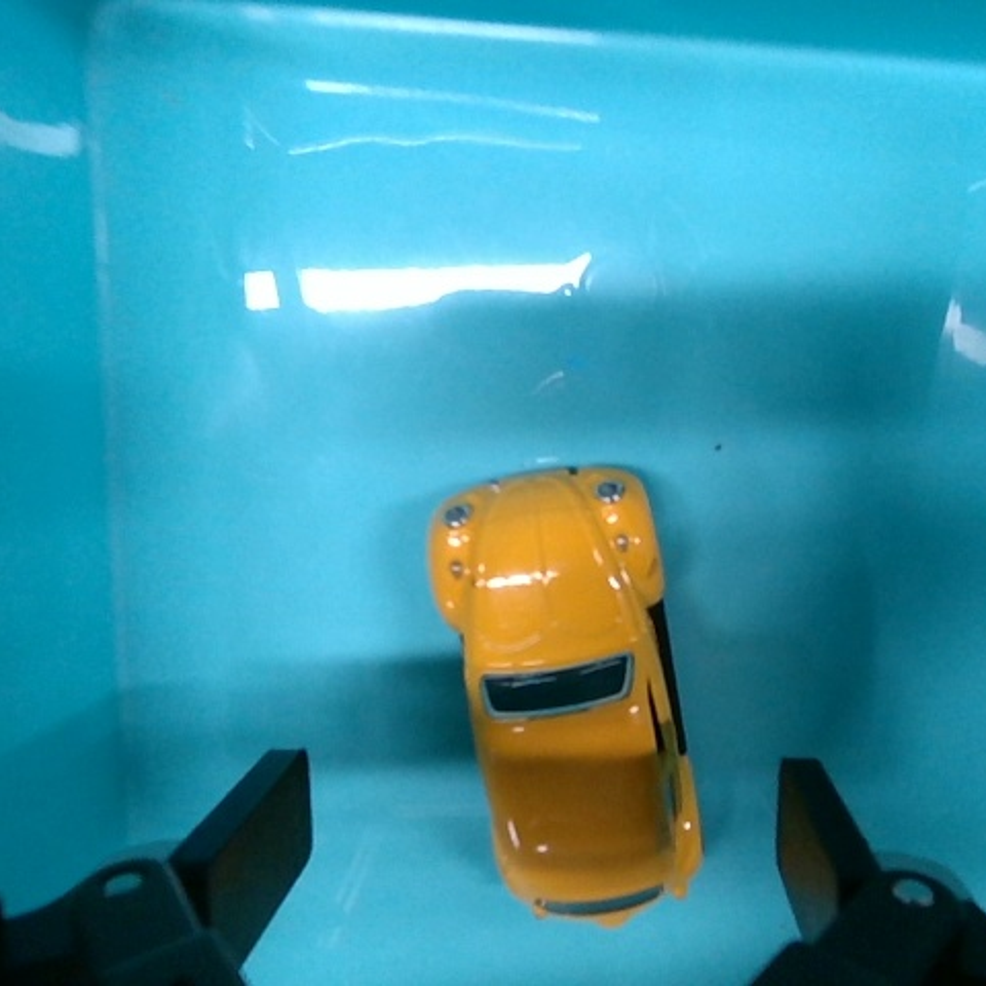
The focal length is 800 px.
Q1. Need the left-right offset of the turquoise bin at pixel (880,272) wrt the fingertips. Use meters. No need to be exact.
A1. Approximately 0.07 meters right.

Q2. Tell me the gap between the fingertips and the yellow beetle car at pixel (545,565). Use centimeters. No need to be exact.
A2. 5 centimeters.

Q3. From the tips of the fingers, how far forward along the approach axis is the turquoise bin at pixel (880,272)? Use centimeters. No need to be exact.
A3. 2 centimeters.

